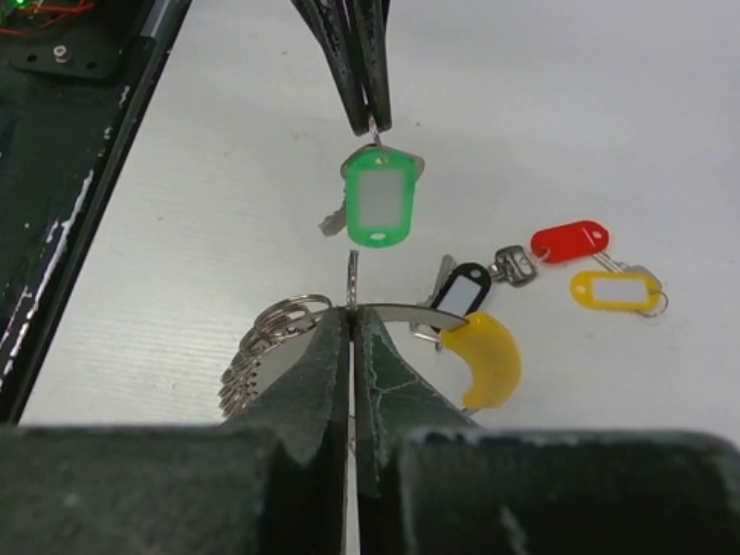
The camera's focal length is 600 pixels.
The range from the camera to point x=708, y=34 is 17.1 inches.
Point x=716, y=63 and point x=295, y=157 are 12.2 inches apart.
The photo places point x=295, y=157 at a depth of 14.3 inches.
